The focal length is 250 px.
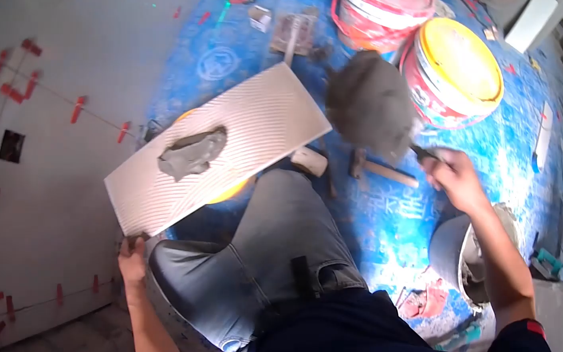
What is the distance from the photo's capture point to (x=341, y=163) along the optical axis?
0.79 metres

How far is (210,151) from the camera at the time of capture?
50.4 cm

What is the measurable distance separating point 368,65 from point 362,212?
574 millimetres

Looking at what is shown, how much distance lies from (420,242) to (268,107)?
67.3 cm

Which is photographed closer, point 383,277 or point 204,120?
point 204,120

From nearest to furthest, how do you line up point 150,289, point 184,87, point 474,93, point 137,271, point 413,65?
1. point 137,271
2. point 474,93
3. point 413,65
4. point 150,289
5. point 184,87

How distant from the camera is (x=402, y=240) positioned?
0.74 meters

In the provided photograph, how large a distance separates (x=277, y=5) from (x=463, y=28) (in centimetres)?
76.6

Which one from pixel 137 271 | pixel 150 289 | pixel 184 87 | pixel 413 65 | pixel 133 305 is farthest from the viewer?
pixel 184 87

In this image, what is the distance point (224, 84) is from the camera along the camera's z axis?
0.87 meters

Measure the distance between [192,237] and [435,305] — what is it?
2.948ft

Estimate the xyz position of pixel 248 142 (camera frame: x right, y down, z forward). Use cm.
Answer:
(-7.6, -7.7, 56.2)

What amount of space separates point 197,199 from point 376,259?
1.925ft

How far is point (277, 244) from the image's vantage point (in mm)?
515

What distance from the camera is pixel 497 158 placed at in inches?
30.40

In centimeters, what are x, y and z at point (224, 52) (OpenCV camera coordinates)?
(-22.4, -50.2, 88.0)

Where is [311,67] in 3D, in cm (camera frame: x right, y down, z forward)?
(10.0, -36.0, 75.2)

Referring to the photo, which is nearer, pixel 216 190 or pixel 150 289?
pixel 216 190

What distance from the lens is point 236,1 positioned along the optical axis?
862mm

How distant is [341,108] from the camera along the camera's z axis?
304 mm

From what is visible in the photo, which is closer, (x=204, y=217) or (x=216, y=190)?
(x=216, y=190)

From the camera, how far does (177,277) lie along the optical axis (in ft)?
1.58

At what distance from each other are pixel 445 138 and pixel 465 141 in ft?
0.36
